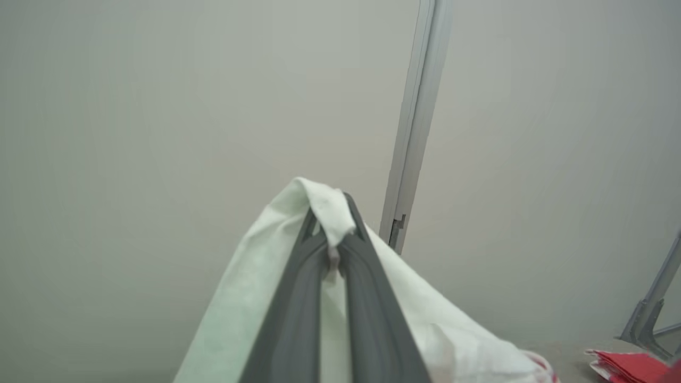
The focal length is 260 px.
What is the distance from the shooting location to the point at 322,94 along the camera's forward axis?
1.581ft

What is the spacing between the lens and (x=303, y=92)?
1.554ft

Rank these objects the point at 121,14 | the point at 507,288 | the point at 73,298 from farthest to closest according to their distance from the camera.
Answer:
the point at 507,288
the point at 73,298
the point at 121,14

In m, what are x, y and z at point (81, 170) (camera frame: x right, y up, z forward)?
(-0.455, 0.024, 0.443)

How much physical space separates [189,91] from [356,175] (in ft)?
1.10

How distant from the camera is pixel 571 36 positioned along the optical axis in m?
0.54

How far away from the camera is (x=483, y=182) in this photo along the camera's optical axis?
61.3cm

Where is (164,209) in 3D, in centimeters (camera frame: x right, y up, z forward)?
(-33.3, -4.9, 49.0)

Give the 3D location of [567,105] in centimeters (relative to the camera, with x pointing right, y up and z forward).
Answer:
(52.5, 18.2, 59.1)

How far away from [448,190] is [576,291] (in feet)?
2.04

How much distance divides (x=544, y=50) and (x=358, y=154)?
45.3 cm

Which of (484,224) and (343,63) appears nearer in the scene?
(343,63)

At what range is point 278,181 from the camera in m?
0.51

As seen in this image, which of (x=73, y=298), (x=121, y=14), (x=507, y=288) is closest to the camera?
(x=121, y=14)

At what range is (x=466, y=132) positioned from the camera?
1.855ft

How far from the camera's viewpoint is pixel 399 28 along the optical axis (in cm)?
47.3

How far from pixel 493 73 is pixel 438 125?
154mm

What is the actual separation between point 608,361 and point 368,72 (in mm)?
630

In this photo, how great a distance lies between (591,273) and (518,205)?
0.42 meters

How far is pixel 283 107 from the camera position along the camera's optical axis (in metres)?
0.47

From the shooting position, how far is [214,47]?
425 mm

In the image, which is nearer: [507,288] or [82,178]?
[82,178]

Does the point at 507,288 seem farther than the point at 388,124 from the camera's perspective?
Yes
